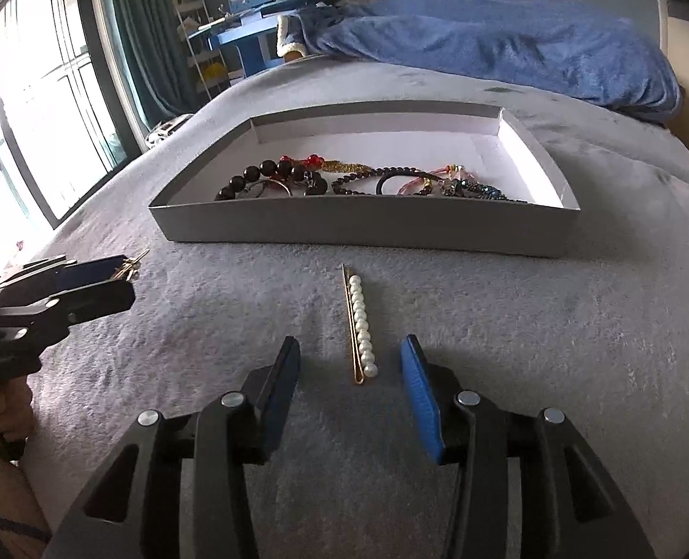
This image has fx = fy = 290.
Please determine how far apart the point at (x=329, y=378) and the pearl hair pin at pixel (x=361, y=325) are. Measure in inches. 1.1 in
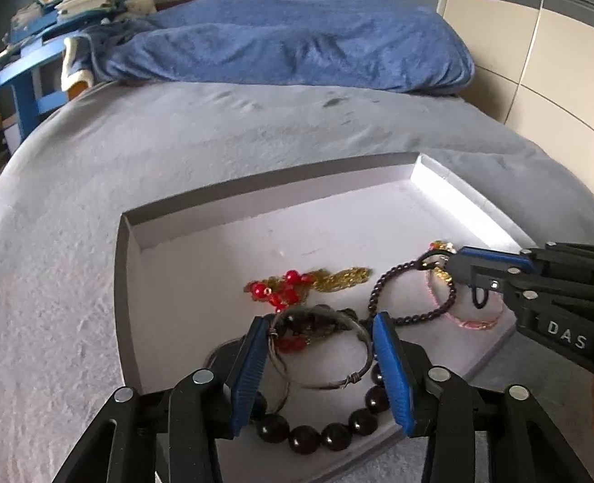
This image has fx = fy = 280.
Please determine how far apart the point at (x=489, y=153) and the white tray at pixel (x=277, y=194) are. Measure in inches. 18.7 in
